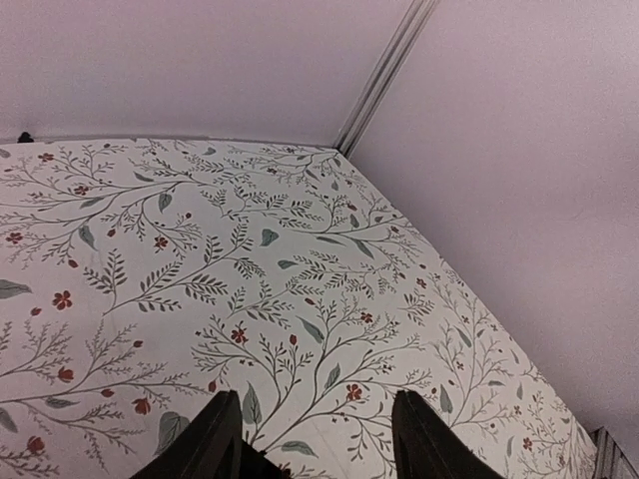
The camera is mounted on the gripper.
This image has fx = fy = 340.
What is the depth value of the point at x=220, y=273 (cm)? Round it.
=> 30 centimeters from the camera.
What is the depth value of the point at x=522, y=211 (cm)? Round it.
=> 46 centimeters from the camera.
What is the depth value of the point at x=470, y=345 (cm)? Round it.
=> 38 centimeters from the camera.
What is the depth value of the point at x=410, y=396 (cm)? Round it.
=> 8 centimeters from the camera.
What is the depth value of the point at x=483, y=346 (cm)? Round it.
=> 39 centimeters from the camera.
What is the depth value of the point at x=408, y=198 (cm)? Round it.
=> 61 centimeters from the camera.
